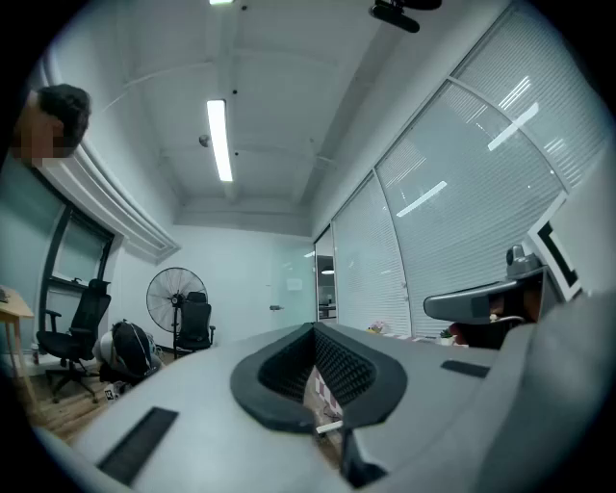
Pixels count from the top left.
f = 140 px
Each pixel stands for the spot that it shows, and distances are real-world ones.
### Please compute the straight-line distance between the point at [289, 116] and the point at [281, 166].
0.96 m.

### What's nearer the camera in this picture, the point at [341, 136] or the point at [289, 116]?
The point at [289, 116].

### From where this photo was taken, how far away is the point at [281, 166]?
2.53 m.

